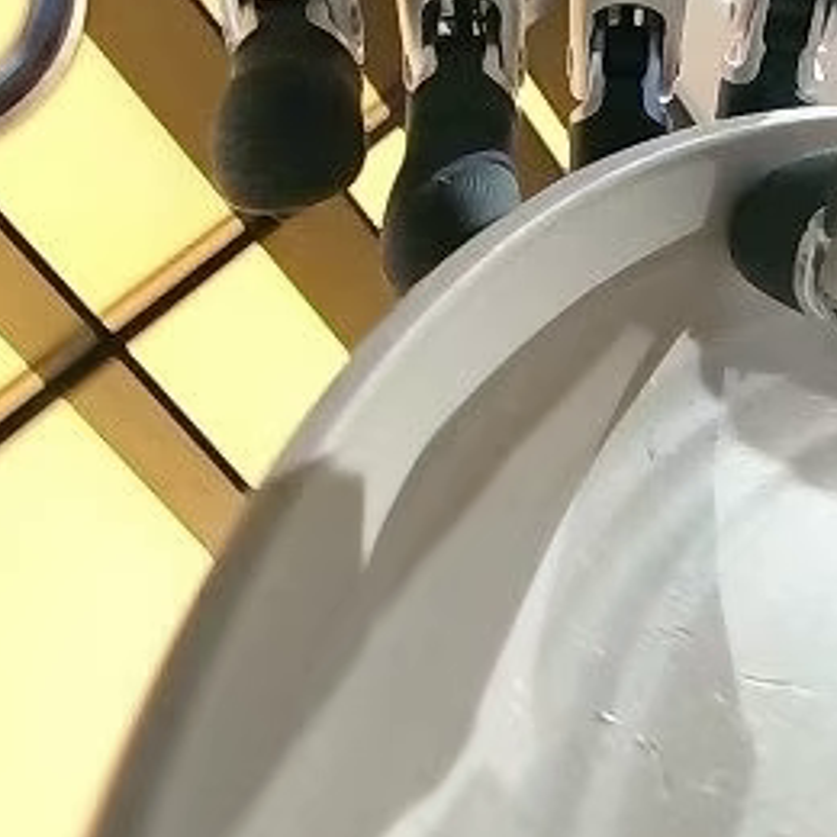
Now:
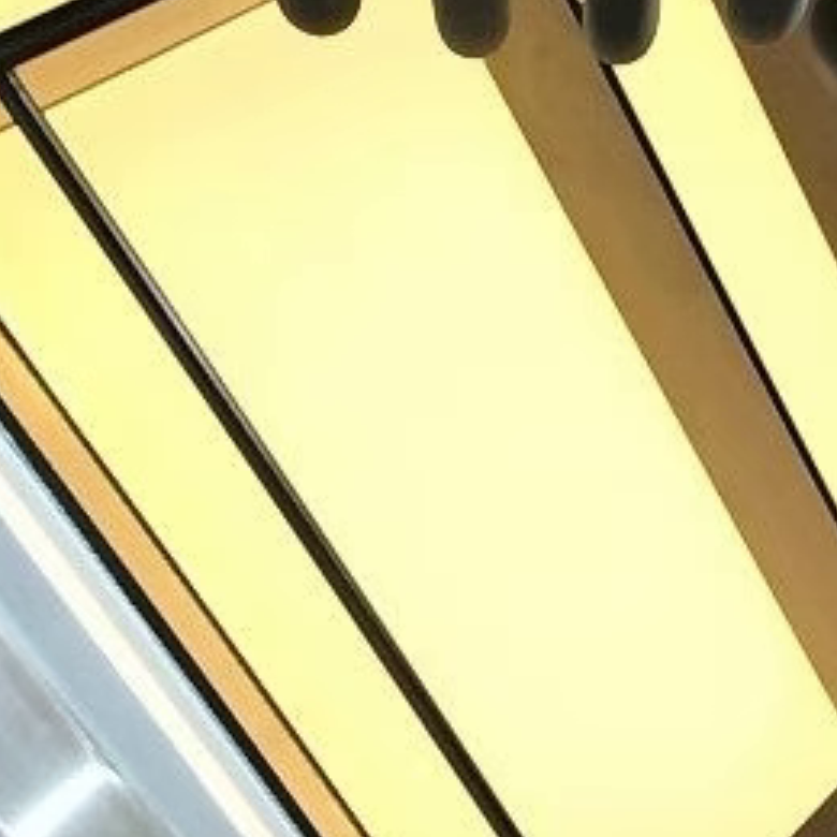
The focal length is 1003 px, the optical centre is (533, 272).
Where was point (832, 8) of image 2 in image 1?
on the gripper
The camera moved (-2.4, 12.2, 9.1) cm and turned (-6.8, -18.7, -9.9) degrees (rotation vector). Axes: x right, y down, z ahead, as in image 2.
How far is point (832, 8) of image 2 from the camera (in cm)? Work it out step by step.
Match in image 1: it moves with the camera, so can't triangulate
Depth ~ 6.3 cm
